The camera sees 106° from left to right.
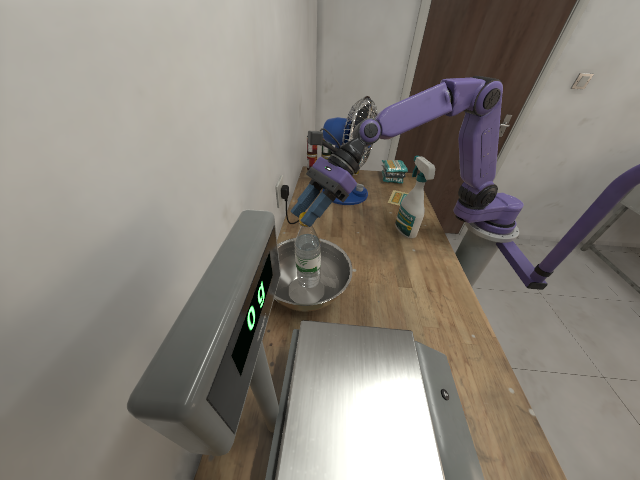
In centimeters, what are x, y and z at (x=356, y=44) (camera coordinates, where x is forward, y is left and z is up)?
(154.4, -23.3, 124.7)

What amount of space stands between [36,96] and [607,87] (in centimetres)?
264.7

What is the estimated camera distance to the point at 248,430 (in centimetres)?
44.4

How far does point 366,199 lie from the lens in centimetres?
109.0

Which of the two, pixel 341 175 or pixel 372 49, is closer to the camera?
pixel 341 175

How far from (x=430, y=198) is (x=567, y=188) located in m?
1.082

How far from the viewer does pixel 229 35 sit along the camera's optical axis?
40.2cm

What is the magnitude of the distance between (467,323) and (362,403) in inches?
15.49

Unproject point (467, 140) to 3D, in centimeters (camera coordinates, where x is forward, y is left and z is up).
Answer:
(58.7, -35.8, 24.1)

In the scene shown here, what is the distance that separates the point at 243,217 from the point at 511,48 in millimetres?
2115

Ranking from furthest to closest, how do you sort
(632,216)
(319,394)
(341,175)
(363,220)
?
(632,216) → (363,220) → (341,175) → (319,394)

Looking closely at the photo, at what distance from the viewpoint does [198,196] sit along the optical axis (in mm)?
348

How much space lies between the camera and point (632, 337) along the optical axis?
5.259 ft

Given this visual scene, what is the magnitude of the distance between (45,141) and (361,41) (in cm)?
186.9

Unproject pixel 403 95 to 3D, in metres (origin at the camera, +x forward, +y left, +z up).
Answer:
(1.681, -0.580, 1.004)

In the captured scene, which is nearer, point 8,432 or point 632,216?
point 8,432

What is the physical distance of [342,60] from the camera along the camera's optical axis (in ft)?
5.257

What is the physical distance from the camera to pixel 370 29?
1.492m

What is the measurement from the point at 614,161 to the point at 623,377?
1.549 m

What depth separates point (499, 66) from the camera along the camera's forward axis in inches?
60.96

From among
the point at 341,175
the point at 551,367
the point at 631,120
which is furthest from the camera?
the point at 631,120

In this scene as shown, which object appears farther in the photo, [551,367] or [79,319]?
[551,367]

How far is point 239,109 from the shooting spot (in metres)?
0.464
